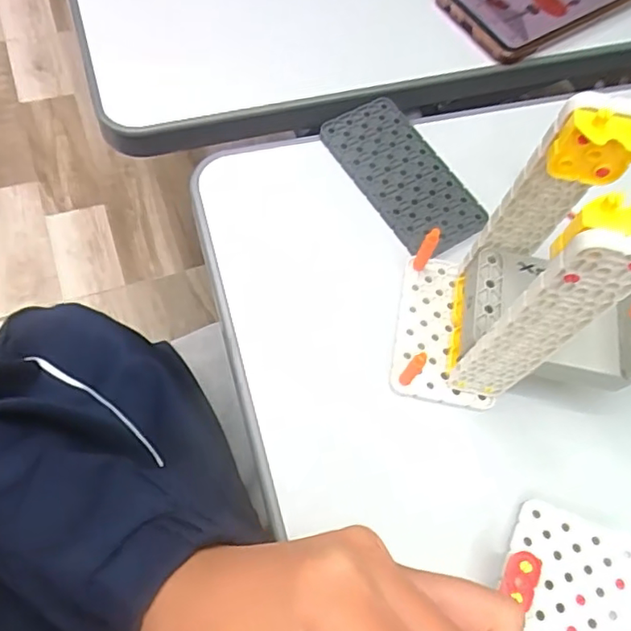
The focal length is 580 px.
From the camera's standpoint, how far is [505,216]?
241 millimetres

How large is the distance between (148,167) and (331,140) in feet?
2.54

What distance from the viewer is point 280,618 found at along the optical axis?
0.544 ft

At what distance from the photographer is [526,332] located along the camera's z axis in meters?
0.21

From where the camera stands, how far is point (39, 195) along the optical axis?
101.2 cm

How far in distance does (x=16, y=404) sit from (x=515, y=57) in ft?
1.17

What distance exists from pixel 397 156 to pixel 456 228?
0.05 meters

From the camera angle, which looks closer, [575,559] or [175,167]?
[575,559]

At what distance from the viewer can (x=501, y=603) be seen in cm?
18.2

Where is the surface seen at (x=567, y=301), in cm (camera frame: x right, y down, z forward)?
(8.2, -0.5, 19.0)

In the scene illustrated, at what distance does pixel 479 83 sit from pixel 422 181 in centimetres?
10.1

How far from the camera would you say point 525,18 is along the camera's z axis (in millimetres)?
373

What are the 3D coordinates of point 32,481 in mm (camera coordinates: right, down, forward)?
(-119, 70, 244)

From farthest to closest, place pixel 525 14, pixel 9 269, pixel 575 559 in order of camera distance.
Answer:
pixel 9 269 > pixel 525 14 > pixel 575 559

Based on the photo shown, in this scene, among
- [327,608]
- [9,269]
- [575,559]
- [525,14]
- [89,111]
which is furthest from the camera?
[89,111]

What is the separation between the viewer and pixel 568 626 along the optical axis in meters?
0.23

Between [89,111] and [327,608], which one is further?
[89,111]

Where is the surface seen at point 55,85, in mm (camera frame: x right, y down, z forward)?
(-492, -436, 1099)

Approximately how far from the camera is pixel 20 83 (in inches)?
43.40

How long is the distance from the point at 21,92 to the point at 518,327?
3.855 feet

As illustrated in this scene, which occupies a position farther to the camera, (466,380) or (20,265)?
(20,265)

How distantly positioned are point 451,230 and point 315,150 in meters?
0.09

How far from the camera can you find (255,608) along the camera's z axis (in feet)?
0.57
